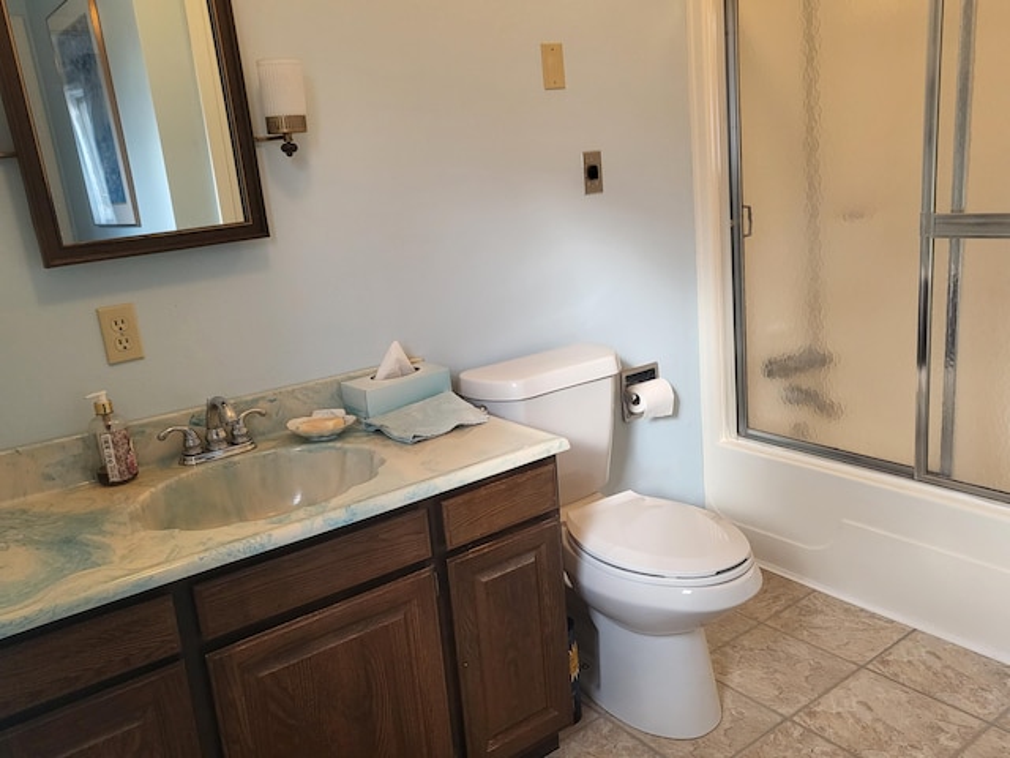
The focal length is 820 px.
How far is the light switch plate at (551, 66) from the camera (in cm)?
215.0
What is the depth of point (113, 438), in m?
1.583
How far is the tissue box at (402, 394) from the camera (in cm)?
186.1
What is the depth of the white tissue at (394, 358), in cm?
191.6
